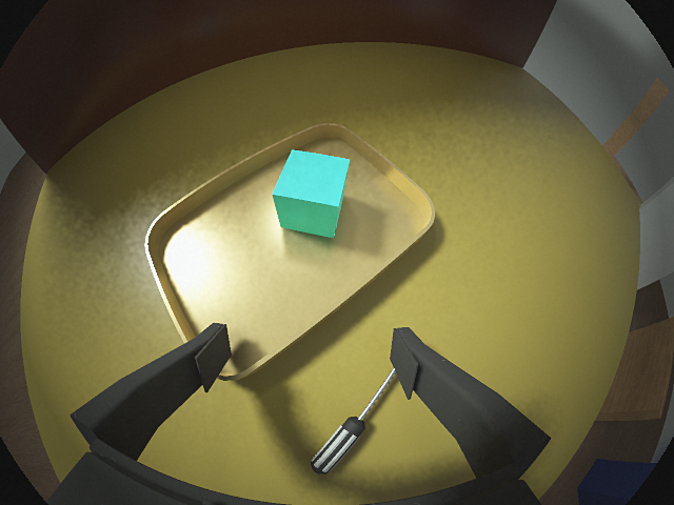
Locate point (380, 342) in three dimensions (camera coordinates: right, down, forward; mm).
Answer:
(30, 62, 156)

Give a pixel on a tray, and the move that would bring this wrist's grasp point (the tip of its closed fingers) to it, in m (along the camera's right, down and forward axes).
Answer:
[272,264], offset (-0.030, -0.047, 0.034)

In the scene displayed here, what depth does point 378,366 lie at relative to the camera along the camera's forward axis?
14.9 centimetres

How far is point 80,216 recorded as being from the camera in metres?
0.174

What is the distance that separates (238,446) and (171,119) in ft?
1.261

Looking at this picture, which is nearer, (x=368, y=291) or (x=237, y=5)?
(x=368, y=291)

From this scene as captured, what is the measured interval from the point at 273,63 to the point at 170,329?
425 millimetres

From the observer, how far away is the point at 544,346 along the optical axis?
157mm

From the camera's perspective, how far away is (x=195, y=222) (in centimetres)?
17.8

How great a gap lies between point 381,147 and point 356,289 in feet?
0.531

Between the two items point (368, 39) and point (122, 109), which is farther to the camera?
point (368, 39)

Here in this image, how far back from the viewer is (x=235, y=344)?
0.144 m

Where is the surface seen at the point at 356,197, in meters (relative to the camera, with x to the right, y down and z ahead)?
(0.017, -0.047, 0.199)

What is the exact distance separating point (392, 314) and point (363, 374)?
47 millimetres

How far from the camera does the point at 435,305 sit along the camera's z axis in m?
0.169

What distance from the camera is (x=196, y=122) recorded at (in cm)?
23.8

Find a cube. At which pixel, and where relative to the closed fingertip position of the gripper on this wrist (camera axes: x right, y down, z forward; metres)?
[311,193], offset (0.001, -0.093, 0.010)

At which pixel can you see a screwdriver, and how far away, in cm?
(345, 436), 11.7 cm

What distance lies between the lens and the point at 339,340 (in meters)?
0.155

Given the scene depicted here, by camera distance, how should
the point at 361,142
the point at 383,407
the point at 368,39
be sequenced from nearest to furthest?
the point at 383,407 < the point at 361,142 < the point at 368,39
